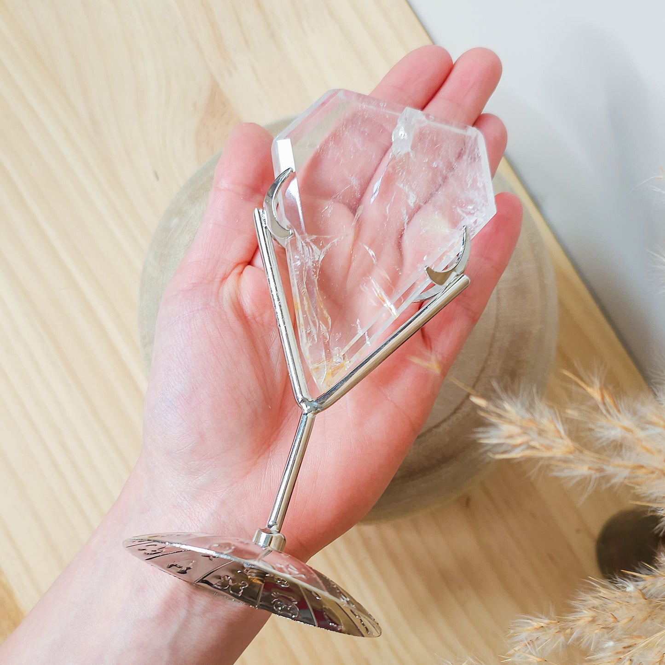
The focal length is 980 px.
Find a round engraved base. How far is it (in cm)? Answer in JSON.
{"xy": [257, 579], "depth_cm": 26.5}
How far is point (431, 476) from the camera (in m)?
0.353
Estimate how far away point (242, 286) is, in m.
0.344
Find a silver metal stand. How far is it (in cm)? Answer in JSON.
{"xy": [267, 555], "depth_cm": 26.2}
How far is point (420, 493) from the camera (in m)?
0.354
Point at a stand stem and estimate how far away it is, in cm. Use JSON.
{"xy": [291, 472], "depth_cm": 28.7}
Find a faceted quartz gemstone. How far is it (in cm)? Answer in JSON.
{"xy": [371, 218], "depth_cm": 33.5}
